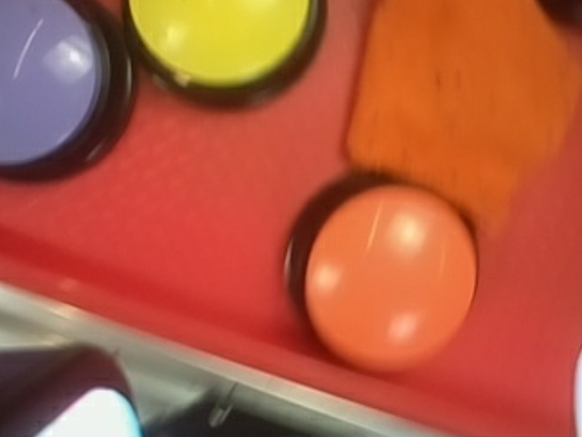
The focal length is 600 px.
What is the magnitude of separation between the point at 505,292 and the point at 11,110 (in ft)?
0.734

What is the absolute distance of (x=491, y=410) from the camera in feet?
0.897

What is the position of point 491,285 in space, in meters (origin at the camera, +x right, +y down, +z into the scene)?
(0.092, 0.032, 0.269)

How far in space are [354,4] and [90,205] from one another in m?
0.147

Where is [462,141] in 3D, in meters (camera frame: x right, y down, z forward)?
(0.074, -0.033, 0.250)

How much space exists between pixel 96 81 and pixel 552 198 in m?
0.207

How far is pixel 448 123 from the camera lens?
24.8 cm

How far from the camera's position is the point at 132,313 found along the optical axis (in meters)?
0.263

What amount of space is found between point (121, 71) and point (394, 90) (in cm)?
11.4

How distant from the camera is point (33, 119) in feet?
0.778

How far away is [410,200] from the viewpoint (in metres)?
0.242

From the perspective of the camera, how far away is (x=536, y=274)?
0.886 ft

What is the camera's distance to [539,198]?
0.878 ft

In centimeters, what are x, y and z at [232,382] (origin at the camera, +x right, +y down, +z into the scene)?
(-2.6, 7.2, 27.2)

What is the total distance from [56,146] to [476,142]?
0.172m

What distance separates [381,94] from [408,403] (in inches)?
5.36

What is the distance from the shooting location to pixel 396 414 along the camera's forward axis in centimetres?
26.6

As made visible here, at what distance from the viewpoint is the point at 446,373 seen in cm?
27.2
